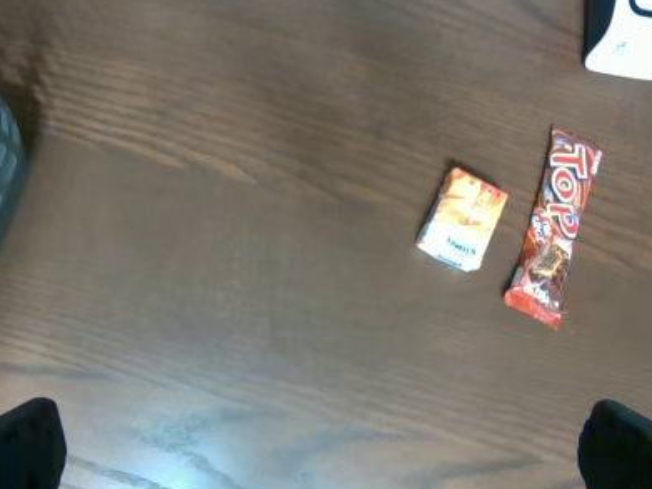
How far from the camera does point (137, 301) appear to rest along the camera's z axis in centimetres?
44.7

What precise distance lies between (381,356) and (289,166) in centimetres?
18.3

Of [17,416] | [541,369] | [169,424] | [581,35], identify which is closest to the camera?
[17,416]

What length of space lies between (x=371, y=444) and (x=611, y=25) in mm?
416

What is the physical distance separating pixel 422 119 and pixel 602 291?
0.743 ft

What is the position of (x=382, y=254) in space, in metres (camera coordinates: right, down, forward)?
(0.049, 0.009, 0.475)

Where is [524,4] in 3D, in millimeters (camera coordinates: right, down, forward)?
(194, -236, 527)

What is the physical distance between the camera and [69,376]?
43.3 cm

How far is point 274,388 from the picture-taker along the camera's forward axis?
0.450m

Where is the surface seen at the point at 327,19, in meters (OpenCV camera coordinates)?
(0.001, -0.210, 0.502)

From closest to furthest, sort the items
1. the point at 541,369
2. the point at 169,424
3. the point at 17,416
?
the point at 17,416
the point at 169,424
the point at 541,369

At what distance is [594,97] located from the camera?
1.706 feet

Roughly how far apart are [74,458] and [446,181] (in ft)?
1.243

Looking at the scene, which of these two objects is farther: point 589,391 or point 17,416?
point 589,391

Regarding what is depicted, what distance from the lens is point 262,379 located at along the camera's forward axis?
1.475ft

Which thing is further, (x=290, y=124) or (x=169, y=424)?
(x=290, y=124)

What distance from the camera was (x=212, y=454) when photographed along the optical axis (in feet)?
1.434

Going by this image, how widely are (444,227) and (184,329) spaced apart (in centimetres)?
23.3

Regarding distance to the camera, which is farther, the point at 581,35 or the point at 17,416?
the point at 581,35

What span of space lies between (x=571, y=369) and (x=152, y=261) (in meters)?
0.375

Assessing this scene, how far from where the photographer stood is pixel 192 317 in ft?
1.477

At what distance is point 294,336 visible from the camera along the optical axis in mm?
457

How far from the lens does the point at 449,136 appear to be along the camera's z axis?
19.61 inches
